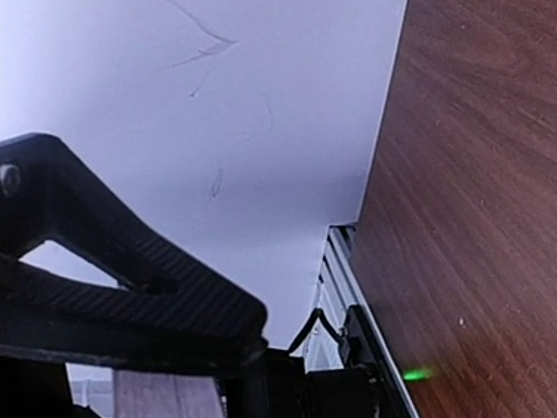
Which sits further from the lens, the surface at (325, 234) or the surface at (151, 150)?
The surface at (325, 234).

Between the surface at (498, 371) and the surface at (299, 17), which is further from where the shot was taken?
It's the surface at (299, 17).

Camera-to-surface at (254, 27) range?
Roughly 45.0 cm from the viewpoint.

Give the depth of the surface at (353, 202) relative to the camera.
About 57.8 cm.

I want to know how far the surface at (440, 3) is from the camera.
Looks like 34.6 cm.

